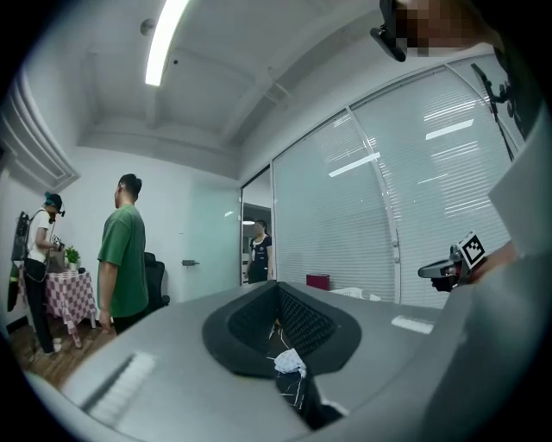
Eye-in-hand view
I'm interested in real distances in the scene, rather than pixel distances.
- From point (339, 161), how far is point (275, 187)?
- 835mm
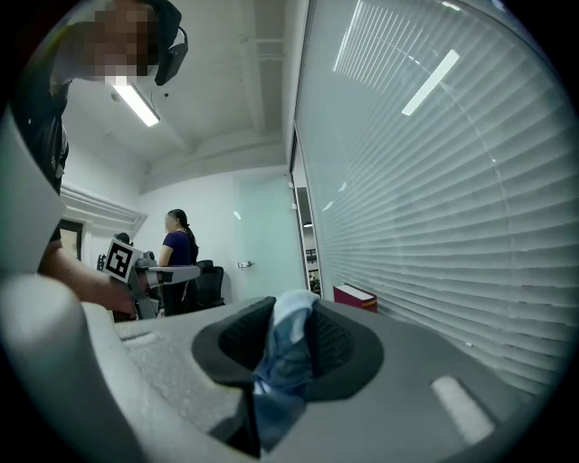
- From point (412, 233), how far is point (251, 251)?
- 1919mm
